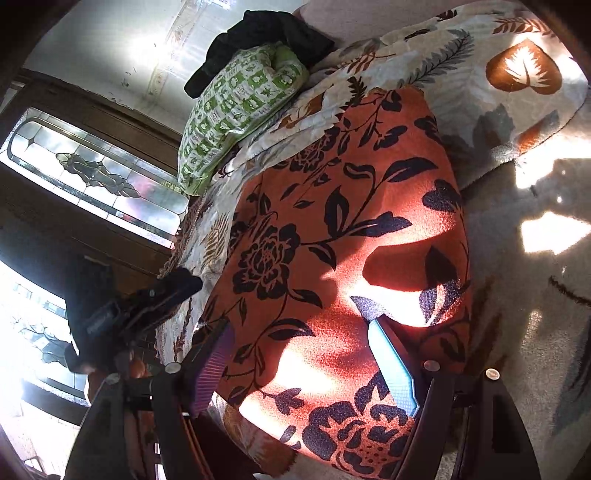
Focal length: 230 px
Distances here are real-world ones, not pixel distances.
- range the spot at 197,115 to the spot at 282,342: 60.8cm
- the spot at 197,115 distance from viewpoint: 47.0cm
- the spot at 275,350 depth (from camera): 13.3cm
- deeper of the spot at 282,342 and the spot at 394,315: The spot at 282,342
- depth at the spot at 177,88: 78.0cm
- the spot at 127,279 z distance from camera: 83.0cm
